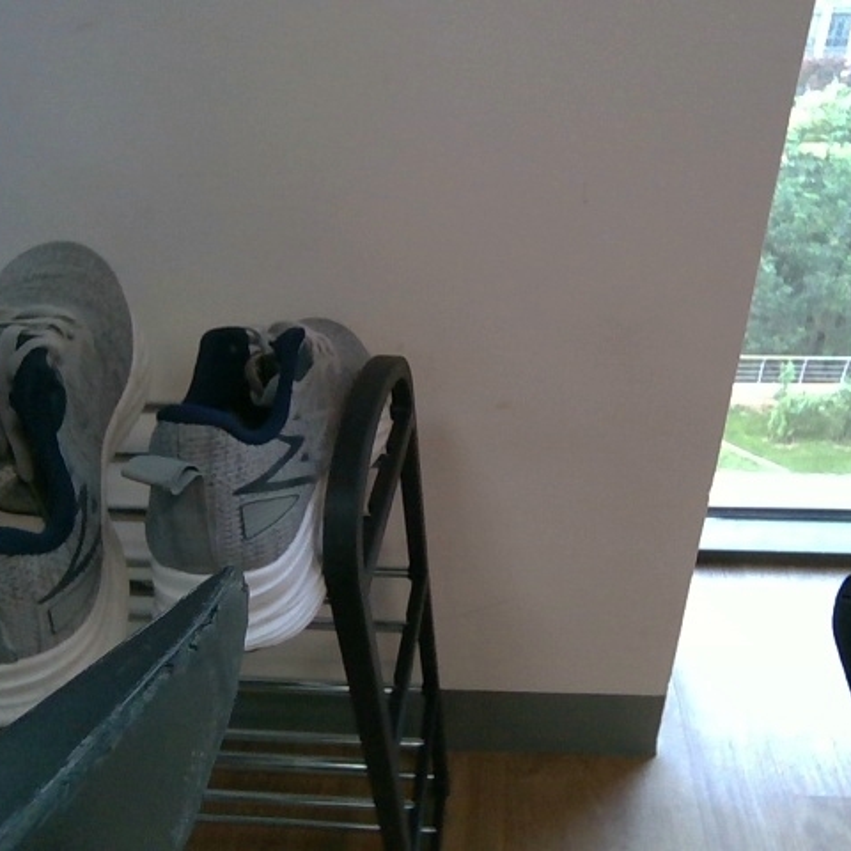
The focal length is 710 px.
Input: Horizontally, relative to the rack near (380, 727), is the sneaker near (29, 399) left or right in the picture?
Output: Left.
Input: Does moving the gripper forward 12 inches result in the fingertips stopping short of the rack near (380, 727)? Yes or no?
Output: No.
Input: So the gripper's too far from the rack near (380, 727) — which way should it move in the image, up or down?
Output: Down.
